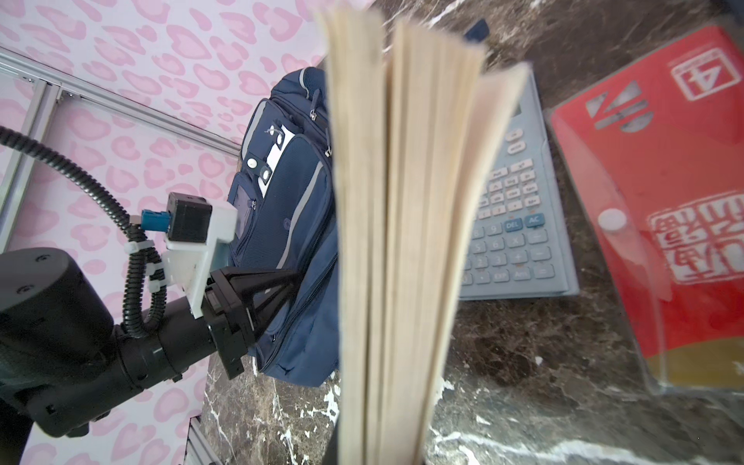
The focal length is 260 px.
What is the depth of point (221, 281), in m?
0.25
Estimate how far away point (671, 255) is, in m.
0.13
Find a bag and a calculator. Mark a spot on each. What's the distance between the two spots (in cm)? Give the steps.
Bag: pixel (280, 196), depth ≈ 36.9 cm
Calculator: pixel (520, 259), depth ≈ 17.5 cm
Difference in the image plane ≈ 23.6 cm
Depth difference = 36.9 - 17.5 = 19.4 cm
Distance = √(difference in the image plane² + depth difference²) = √(23.6² + 19.4²) = 30.6 cm
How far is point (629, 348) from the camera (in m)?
0.14
